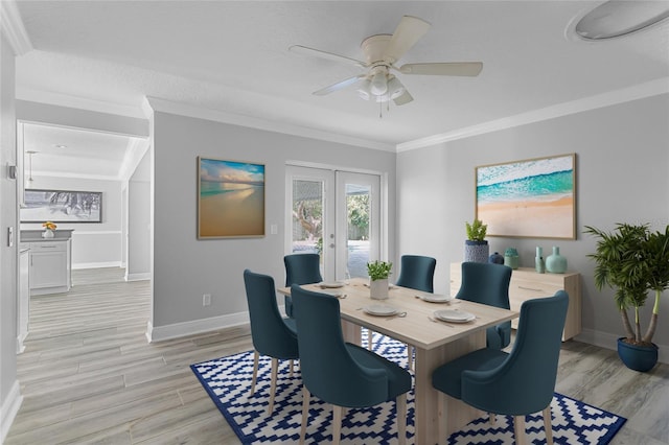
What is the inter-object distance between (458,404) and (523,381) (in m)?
0.64

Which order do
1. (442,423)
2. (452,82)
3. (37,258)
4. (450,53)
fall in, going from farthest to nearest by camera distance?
(37,258) → (452,82) → (450,53) → (442,423)

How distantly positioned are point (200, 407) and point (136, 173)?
603cm

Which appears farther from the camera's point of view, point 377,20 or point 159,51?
point 159,51

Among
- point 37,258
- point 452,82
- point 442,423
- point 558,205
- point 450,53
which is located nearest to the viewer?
point 442,423

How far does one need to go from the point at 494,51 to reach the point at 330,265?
347 centimetres

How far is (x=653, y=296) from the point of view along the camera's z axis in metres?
3.21

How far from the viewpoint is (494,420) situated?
2.23 metres

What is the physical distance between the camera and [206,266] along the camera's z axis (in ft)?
13.2

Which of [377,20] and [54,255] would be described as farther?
[54,255]

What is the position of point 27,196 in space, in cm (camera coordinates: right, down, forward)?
(-733, -61, 841)

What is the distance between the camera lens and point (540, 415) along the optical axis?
7.53 feet

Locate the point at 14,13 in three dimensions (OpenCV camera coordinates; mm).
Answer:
(-1906, -1247, 2094)

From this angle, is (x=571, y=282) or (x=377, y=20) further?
(x=571, y=282)

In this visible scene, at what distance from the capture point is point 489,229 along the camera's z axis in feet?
14.5

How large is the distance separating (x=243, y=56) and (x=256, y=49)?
18 centimetres

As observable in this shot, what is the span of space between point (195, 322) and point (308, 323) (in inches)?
104

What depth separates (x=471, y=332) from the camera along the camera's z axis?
6.10 ft

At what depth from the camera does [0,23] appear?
6.79 feet

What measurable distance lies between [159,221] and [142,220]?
4691 mm

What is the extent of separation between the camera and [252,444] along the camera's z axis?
199 centimetres

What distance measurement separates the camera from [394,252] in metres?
5.70

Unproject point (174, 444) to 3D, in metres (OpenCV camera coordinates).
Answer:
(-0.91, 1.26, 2.00)
